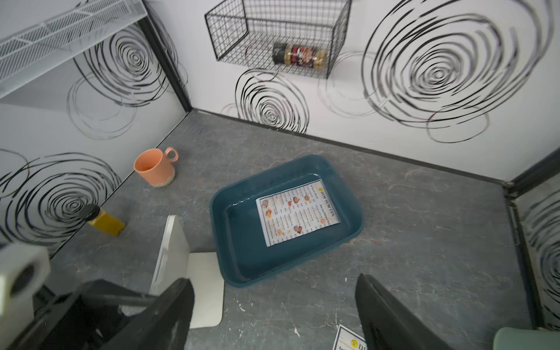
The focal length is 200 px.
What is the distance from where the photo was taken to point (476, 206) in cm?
51.3

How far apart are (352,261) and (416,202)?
0.247m

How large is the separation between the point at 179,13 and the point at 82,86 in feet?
1.192

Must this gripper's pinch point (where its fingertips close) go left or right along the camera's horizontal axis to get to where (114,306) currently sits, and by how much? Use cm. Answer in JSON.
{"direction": "left", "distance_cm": 16.5}

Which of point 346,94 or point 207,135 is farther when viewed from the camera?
point 207,135

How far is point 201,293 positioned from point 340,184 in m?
0.430

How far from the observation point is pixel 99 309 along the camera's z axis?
191 millimetres

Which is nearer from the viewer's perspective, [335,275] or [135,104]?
[335,275]

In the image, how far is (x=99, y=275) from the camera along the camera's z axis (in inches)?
20.38

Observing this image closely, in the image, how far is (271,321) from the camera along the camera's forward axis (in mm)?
423

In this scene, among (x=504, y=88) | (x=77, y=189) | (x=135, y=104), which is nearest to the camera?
(x=504, y=88)

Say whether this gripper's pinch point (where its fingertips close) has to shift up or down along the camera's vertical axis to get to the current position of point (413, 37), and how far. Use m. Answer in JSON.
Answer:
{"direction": "up", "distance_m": 0.334}

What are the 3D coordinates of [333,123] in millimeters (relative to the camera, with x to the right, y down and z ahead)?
(206, -165, 679)

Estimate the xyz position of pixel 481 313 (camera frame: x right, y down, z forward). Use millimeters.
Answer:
(418, 261, 394)

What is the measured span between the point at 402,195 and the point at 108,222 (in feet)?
2.715

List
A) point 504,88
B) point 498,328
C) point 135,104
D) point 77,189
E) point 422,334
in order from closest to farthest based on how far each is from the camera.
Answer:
point 422,334 → point 498,328 → point 504,88 → point 77,189 → point 135,104

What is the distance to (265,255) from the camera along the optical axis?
49.7 cm

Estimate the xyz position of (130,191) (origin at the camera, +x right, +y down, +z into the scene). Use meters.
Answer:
(-0.490, 0.055, 0.665)

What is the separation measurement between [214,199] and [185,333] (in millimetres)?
461

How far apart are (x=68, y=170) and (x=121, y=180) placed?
0.161 meters

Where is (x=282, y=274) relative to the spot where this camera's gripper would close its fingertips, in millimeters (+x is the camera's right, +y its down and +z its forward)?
(20, 174, 377)

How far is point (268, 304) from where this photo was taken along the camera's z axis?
0.441 m

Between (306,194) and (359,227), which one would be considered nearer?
(359,227)

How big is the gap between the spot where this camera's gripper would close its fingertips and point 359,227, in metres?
0.415

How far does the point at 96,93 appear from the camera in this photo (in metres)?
0.616

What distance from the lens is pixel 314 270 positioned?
1.542ft

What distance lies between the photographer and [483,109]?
18.42 inches
